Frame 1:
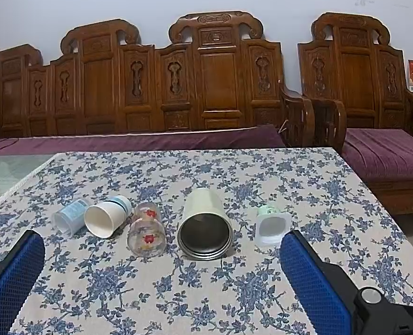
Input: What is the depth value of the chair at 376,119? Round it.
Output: About 147 centimeters.
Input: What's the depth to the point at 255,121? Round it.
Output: About 155 centimeters.
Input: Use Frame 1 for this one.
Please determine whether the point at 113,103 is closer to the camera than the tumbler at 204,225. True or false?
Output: False.
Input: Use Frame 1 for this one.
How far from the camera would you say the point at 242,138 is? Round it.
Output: About 142 centimeters.
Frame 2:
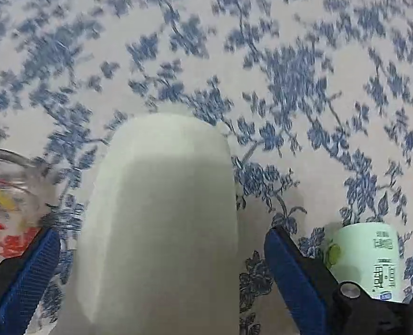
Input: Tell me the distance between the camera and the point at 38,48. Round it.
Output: About 24 centimeters.
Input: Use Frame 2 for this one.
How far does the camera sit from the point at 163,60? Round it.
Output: About 24 centimeters.
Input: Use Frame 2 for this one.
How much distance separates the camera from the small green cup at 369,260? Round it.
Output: About 14 centimeters.
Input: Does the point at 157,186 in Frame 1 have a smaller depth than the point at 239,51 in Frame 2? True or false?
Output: False.
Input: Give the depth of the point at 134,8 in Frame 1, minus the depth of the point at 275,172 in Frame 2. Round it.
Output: 128 centimeters.
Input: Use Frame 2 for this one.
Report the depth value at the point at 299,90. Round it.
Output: About 24 centimeters.
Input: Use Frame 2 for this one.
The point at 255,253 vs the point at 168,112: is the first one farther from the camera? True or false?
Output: False.
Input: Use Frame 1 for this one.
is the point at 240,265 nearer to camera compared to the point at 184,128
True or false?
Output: True.
